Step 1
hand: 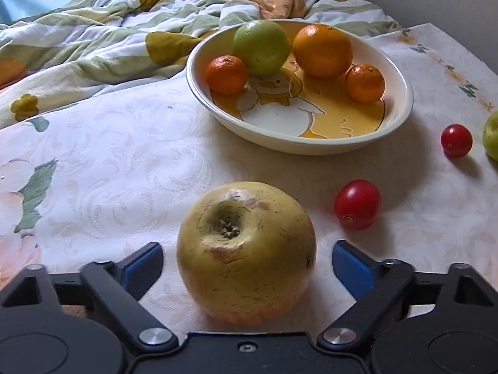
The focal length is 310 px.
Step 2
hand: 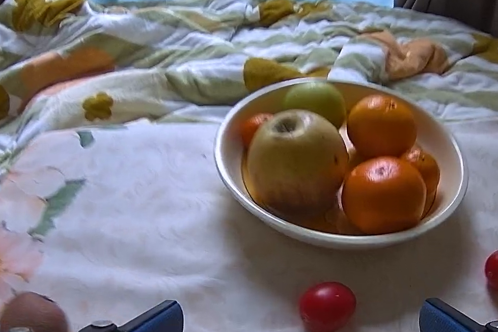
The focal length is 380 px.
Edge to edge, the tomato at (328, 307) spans 33 mm.
